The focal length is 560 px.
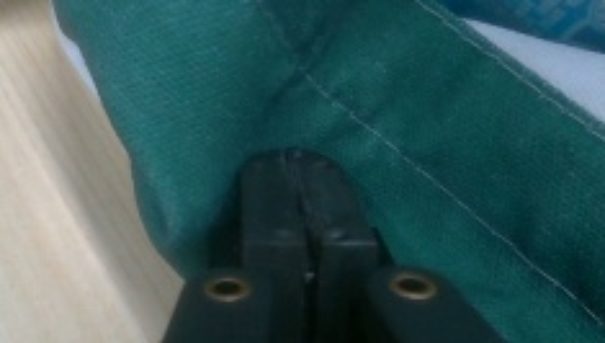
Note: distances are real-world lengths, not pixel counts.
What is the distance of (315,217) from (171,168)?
0.080 ft

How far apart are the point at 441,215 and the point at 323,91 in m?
0.033

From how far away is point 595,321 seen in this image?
102 millimetres

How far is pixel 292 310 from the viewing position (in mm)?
77

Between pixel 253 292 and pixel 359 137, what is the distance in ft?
0.170

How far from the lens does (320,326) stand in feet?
0.258

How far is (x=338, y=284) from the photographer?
0.256 ft

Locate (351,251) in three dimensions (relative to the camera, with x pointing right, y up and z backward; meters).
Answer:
(0.006, -0.011, -0.078)

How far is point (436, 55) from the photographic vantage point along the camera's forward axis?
0.136m

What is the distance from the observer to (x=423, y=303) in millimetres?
69

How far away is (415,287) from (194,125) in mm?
41

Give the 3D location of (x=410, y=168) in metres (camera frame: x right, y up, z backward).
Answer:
(0.021, 0.001, -0.114)

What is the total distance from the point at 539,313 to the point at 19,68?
0.134 meters

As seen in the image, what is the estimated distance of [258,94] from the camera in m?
0.095

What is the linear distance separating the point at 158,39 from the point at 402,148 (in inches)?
2.14

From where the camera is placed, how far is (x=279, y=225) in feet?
0.264

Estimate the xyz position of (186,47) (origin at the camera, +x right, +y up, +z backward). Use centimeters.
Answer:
(-1.8, 1.9, -8.5)

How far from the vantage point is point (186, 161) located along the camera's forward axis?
0.292ft

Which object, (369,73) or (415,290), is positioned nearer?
(415,290)

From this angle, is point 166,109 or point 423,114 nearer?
point 166,109

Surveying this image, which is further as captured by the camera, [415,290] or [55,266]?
[55,266]
